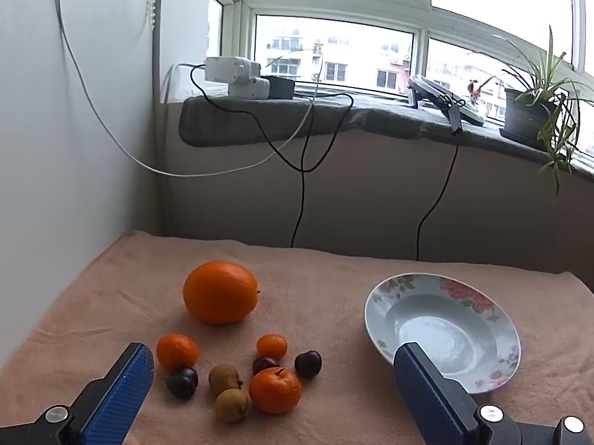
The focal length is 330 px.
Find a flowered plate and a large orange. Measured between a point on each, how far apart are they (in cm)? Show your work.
Flowered plate: at (467, 335), depth: about 31.4 cm
Large orange: at (219, 292), depth: about 31.0 cm
Gap across the image: about 27.6 cm
Depth gap = 31.4 - 31.0 = 0.4 cm
Straight-line distance = sqrt(gap across the image^2 + depth gap^2) = sqrt(27.6^2 + 0.4^2) = 27.6 cm
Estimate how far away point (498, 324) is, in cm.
30.0
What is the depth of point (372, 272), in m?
0.43
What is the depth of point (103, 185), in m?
0.41
